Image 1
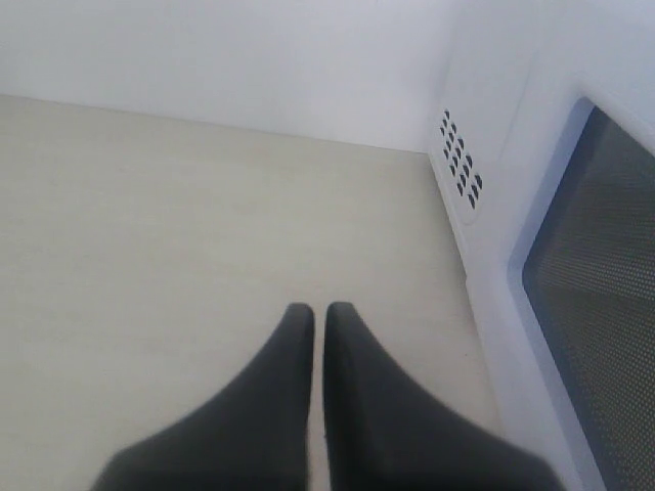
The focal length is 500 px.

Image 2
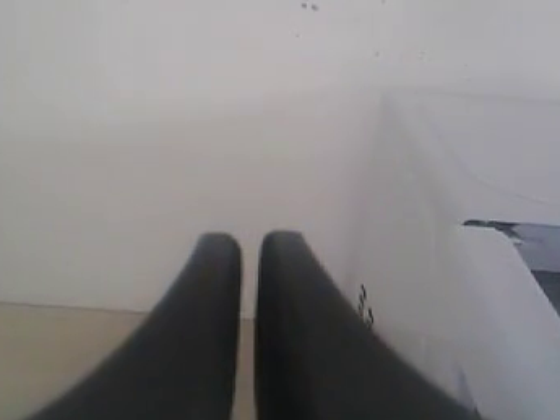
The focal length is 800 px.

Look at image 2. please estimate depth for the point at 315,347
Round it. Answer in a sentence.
It's 0.08 m away.
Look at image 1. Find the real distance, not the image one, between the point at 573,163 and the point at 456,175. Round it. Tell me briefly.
~0.21 m
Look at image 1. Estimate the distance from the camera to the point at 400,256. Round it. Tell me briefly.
0.48 m from the camera.
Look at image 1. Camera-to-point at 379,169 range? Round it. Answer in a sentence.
It's roughly 0.63 m from the lens.
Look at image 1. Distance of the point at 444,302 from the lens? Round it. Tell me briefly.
Depth: 0.43 m.
